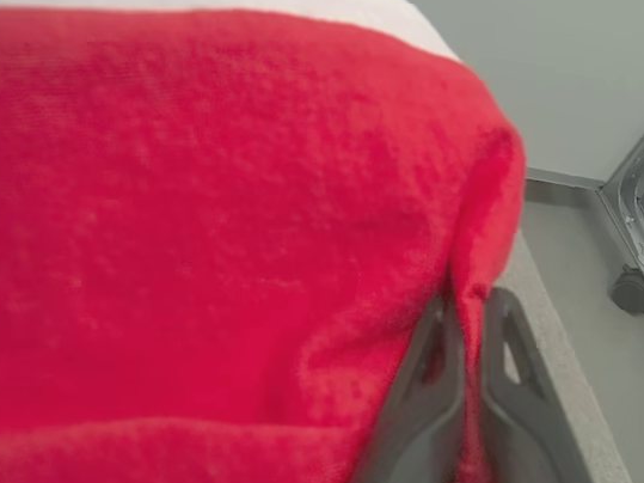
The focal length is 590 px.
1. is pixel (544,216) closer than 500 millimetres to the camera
No
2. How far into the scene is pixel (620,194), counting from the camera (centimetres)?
~77.7 centimetres
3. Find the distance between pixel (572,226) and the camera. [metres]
~0.789 metres
